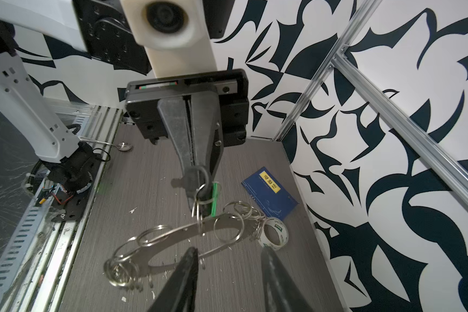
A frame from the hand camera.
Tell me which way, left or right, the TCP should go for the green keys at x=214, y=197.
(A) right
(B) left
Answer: (B)
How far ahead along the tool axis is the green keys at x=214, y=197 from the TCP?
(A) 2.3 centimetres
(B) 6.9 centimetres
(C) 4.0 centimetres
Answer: (C)
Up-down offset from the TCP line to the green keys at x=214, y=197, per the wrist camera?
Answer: 0.3 centimetres up
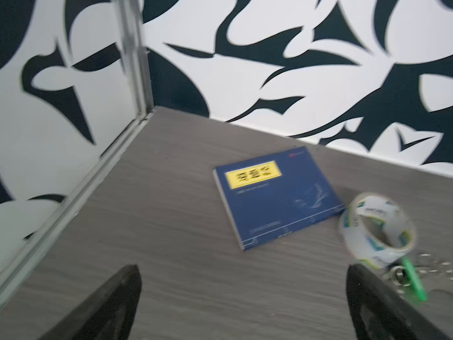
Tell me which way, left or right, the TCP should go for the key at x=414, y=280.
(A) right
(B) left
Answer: (A)
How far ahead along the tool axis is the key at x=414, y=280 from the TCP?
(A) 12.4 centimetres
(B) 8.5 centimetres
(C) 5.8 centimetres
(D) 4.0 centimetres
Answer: (A)
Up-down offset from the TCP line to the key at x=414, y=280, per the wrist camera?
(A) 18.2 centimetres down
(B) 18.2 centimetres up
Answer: (A)
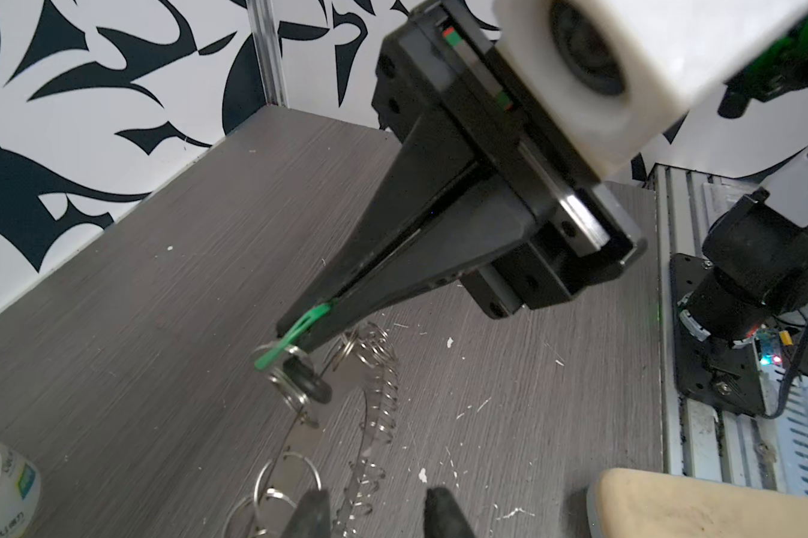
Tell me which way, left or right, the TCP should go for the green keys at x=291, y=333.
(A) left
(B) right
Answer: (A)
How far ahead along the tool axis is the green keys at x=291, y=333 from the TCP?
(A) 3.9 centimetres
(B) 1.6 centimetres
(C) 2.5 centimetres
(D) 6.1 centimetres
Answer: (A)
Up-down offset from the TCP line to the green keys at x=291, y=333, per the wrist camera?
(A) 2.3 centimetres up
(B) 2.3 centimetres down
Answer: (A)
